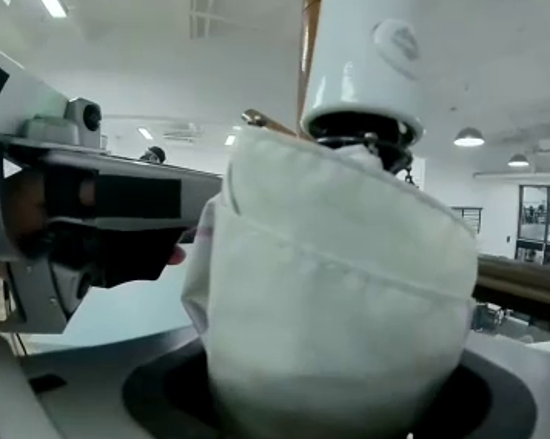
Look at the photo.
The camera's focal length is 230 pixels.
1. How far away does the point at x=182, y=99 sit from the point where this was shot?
3.41 meters
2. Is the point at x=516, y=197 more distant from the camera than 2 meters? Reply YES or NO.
YES
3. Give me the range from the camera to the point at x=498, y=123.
3.34 meters
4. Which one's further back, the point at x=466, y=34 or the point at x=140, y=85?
The point at x=140, y=85
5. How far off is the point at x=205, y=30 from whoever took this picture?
2.84 meters
